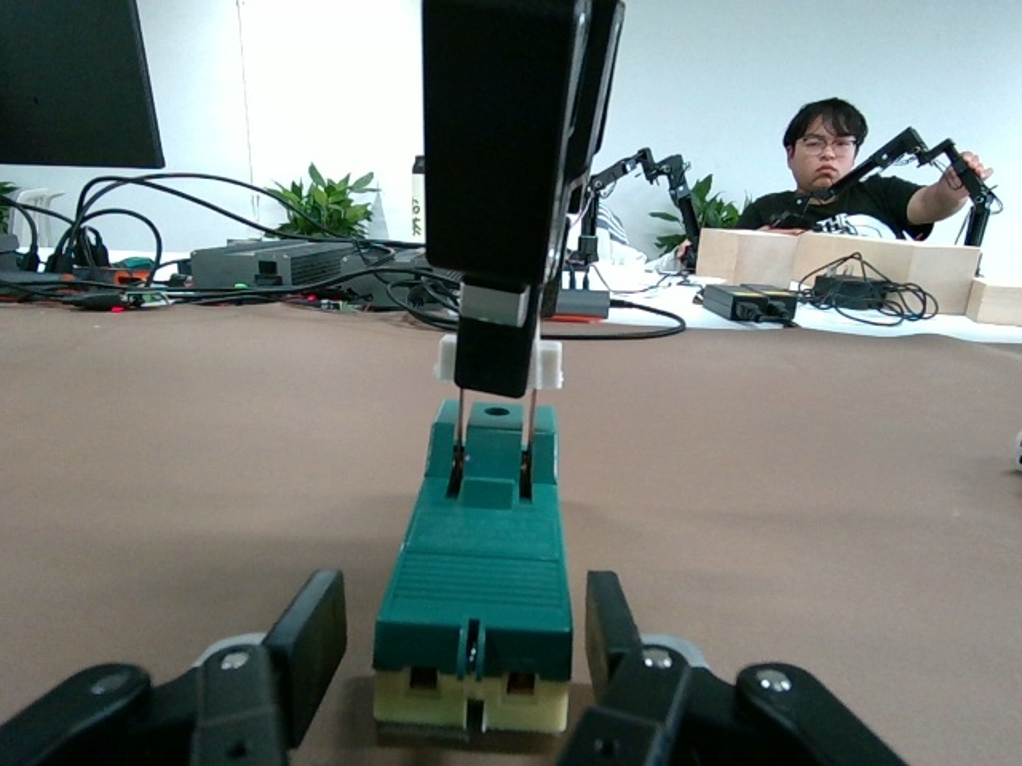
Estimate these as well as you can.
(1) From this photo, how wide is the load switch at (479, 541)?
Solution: 0.042 m
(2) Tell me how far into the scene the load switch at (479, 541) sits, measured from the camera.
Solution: 0.163 m
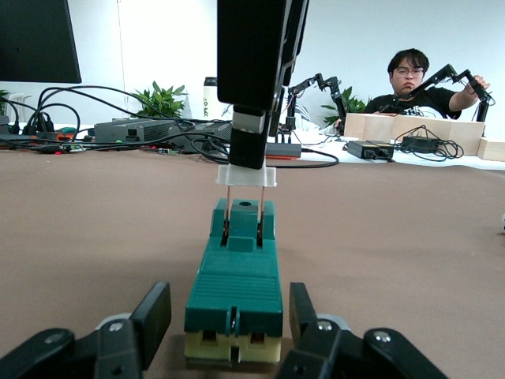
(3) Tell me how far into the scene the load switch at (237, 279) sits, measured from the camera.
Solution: 0.152 m
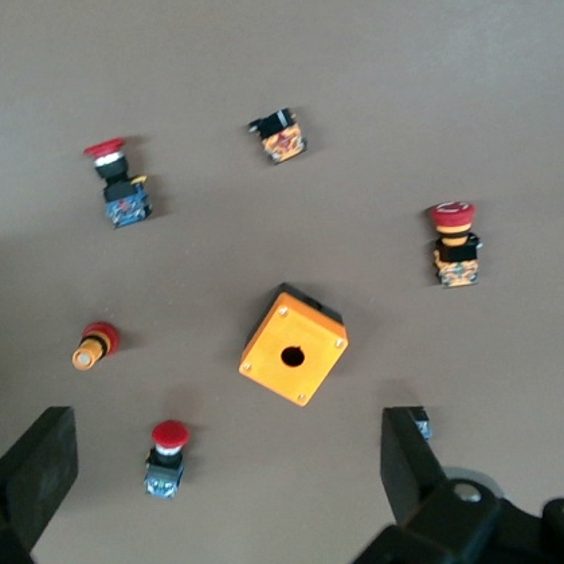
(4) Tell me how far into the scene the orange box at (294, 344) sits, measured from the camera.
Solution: 0.466 m
